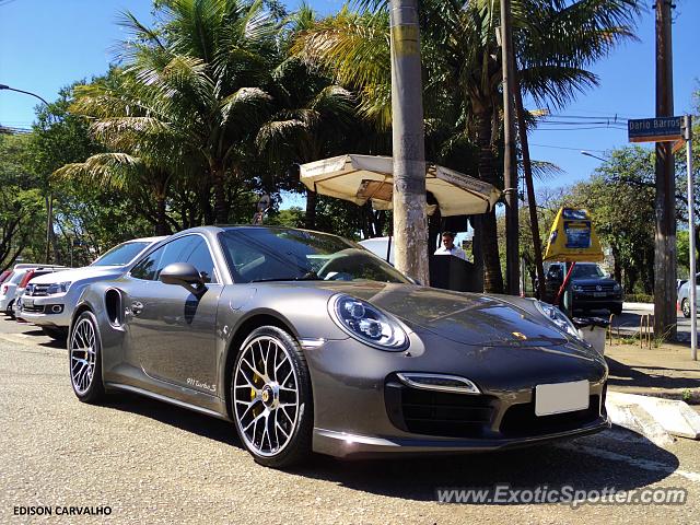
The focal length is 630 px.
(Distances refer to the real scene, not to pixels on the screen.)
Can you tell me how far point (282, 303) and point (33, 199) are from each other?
39518mm

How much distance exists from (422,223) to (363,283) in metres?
2.20

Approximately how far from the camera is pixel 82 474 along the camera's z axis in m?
3.18

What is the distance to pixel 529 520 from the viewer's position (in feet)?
8.83

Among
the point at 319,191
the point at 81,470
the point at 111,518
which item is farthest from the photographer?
the point at 319,191

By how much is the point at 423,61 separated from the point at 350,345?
8.65 m

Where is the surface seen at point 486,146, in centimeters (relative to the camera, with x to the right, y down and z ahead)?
(224, -192, 1039)

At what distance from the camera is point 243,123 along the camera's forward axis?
15.6m

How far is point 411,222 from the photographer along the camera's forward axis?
593 cm

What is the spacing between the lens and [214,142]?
53.1 feet

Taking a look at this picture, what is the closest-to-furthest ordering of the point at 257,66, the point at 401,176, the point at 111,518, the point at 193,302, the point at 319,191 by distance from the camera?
the point at 111,518
the point at 193,302
the point at 401,176
the point at 319,191
the point at 257,66

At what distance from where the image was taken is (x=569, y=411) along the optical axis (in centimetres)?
313

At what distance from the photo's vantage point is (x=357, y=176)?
8133mm

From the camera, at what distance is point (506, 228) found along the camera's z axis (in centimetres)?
858

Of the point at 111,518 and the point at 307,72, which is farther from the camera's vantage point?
the point at 307,72

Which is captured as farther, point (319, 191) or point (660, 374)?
point (319, 191)

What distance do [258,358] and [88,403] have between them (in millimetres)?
2175

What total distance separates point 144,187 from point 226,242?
19.8 m

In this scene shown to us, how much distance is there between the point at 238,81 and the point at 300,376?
13.9m

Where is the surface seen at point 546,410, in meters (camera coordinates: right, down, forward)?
(0.94, 0.71, 3.03)

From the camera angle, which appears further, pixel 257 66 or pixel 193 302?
pixel 257 66

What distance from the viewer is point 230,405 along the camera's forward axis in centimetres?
354

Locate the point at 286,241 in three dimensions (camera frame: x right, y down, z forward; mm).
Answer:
(-441, -147, 4352)
